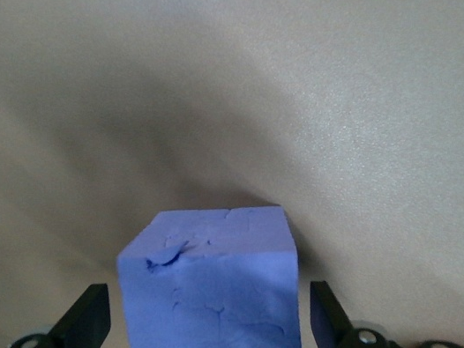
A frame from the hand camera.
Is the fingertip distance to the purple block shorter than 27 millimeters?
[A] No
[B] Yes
[A] No
